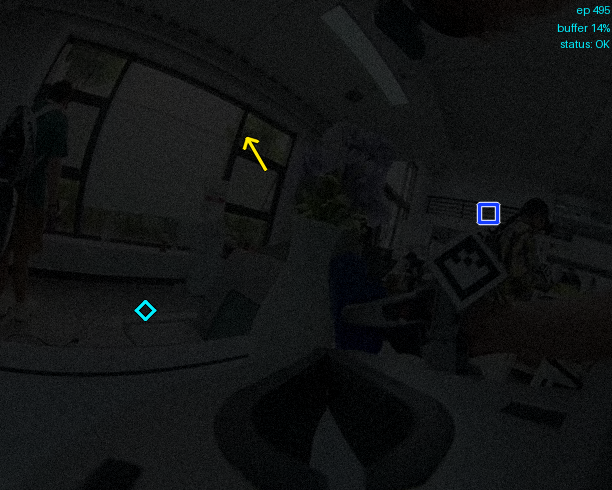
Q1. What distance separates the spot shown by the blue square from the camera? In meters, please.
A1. 5.75 meters.

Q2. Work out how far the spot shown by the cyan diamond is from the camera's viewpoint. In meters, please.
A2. 1.52 meters.

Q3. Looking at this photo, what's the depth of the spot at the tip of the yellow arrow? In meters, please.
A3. 2.73 meters.

